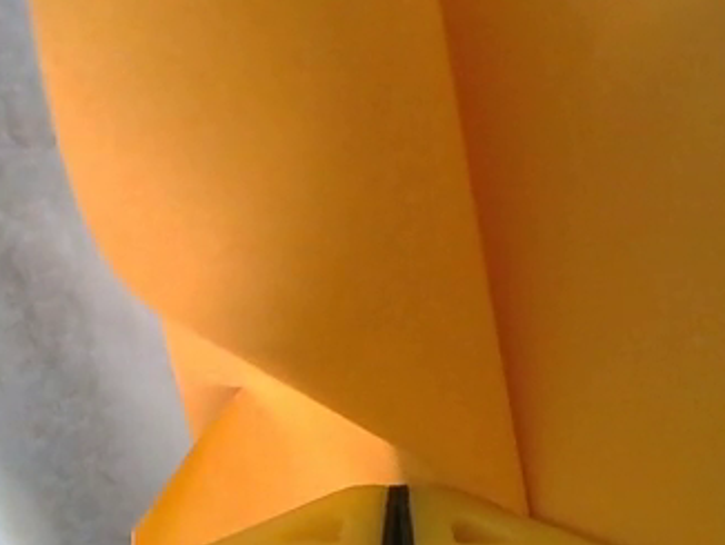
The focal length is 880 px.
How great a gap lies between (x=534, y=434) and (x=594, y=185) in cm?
2.5

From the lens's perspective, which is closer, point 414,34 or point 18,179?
point 414,34

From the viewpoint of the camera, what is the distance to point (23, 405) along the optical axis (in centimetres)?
19.1

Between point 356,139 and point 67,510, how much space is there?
0.15m

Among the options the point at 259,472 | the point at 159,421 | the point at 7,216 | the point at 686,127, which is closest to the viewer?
the point at 686,127

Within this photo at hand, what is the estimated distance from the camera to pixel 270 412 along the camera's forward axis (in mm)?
109

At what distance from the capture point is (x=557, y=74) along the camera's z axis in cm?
6.4

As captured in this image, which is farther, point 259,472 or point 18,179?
point 18,179

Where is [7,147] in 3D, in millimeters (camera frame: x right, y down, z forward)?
(-62, -22, 154)

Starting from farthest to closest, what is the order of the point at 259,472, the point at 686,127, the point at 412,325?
the point at 259,472 > the point at 412,325 > the point at 686,127

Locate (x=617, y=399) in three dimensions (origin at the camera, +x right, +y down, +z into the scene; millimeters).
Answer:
(20, 10, 70)

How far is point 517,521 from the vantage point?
0.268 ft

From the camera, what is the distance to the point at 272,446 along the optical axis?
4.33 inches

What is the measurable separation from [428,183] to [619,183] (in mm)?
17

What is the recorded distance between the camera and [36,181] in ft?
0.49

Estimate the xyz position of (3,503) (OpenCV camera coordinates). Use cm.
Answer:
(-9.0, 5.8, 22.9)

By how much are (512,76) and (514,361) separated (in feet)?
0.08

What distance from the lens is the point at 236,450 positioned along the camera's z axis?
0.373 ft

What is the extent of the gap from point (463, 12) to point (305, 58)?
0.044 ft

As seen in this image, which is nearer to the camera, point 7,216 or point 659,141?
point 659,141

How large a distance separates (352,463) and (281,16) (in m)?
0.05

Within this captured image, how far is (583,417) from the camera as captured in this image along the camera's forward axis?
74mm

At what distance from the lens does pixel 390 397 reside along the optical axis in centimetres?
8.3
